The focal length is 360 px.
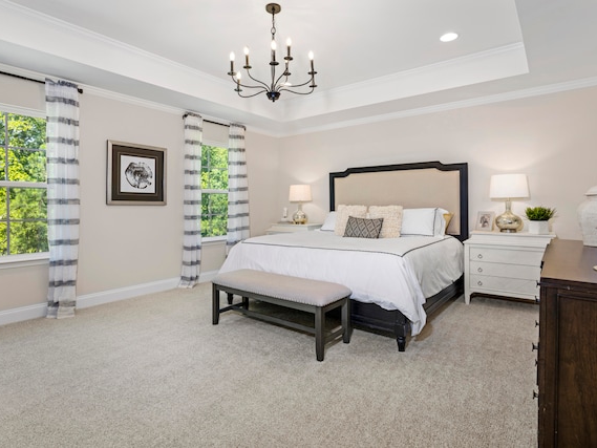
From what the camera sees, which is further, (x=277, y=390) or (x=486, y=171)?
(x=486, y=171)

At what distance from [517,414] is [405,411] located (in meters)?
0.57

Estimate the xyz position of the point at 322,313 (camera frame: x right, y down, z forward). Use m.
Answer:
(0.17, 0.63, 2.54)

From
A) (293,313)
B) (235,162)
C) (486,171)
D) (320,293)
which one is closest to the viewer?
(320,293)

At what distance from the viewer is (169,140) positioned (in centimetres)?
459

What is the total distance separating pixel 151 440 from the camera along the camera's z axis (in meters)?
1.65

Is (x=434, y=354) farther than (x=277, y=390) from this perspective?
Yes

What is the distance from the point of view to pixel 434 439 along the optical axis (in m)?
1.68

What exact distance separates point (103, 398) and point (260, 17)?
3028mm

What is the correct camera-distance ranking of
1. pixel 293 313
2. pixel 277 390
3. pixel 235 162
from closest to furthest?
1. pixel 277 390
2. pixel 293 313
3. pixel 235 162

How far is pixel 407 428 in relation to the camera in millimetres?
1758

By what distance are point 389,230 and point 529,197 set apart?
5.33 feet

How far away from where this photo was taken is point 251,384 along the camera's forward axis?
2172mm

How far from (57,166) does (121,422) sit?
2.74 meters

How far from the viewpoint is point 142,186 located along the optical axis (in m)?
4.31

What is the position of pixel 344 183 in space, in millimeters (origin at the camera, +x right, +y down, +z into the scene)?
(698, -623, 5448)

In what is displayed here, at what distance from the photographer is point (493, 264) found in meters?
3.85

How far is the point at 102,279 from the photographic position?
156 inches

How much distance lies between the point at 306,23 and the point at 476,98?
2428 mm

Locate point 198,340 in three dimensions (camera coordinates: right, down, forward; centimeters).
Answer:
(-81, 95, 288)

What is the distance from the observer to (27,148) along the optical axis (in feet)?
11.3

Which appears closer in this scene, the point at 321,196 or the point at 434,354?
the point at 434,354

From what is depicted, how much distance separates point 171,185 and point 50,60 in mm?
1876
